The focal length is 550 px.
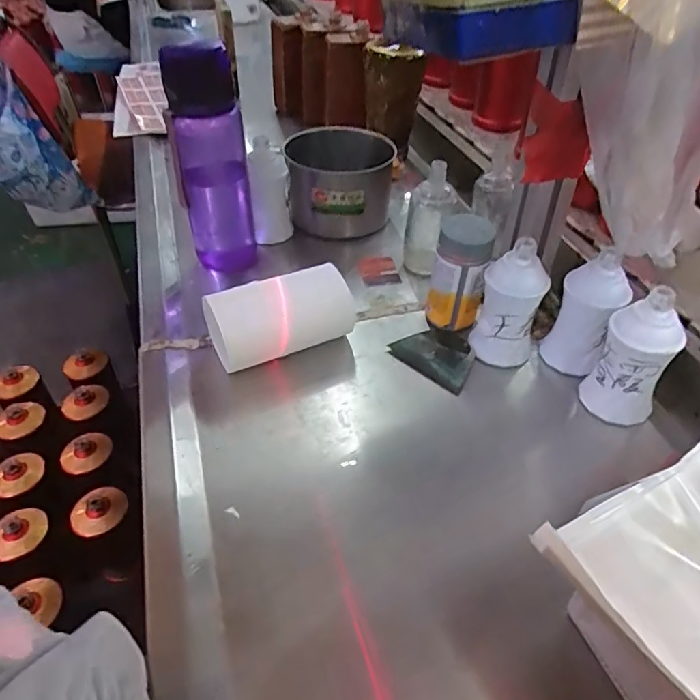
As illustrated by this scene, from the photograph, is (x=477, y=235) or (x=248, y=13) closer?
(x=477, y=235)

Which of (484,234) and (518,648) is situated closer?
(518,648)

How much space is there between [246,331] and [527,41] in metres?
0.319

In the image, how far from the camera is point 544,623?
1.165 ft

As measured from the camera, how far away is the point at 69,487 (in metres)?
0.931

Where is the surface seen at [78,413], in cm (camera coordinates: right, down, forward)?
(-51.3, 11.9, 102.8)

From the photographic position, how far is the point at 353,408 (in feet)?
1.585

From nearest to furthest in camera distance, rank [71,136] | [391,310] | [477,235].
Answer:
[477,235] → [391,310] → [71,136]

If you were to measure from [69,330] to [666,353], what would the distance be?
1654 millimetres

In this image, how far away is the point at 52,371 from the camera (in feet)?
5.378

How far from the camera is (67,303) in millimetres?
1642

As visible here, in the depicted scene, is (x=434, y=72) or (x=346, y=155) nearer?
(x=346, y=155)

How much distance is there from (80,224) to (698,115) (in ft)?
6.860

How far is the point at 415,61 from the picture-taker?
760 mm

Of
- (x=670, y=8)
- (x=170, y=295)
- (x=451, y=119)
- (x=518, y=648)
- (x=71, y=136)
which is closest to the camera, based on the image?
(x=670, y=8)

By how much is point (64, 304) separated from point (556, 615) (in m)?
1.660

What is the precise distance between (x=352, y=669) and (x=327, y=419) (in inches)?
7.82

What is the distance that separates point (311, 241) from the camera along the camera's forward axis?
684mm

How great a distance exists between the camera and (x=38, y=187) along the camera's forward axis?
3.943 feet

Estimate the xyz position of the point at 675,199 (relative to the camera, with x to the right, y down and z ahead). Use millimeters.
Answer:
(217, -100, 364)

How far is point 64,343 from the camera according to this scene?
5.436ft

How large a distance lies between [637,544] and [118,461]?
839mm

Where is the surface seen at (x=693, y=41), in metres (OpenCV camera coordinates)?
(0.205, -0.184, 0.326)
